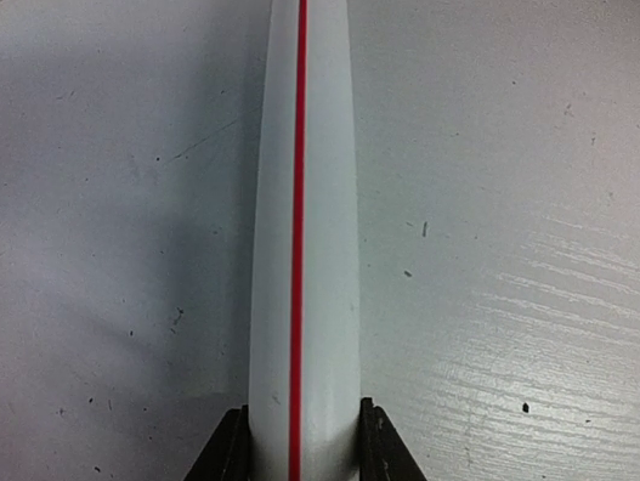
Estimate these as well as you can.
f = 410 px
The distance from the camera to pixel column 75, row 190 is 0.128 m.
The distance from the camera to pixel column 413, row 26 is 0.131 m.
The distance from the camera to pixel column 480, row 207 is 0.110 m.
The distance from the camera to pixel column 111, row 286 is 0.116 m.
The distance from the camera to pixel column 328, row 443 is 0.084 m.
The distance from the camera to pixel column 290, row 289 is 0.096 m.
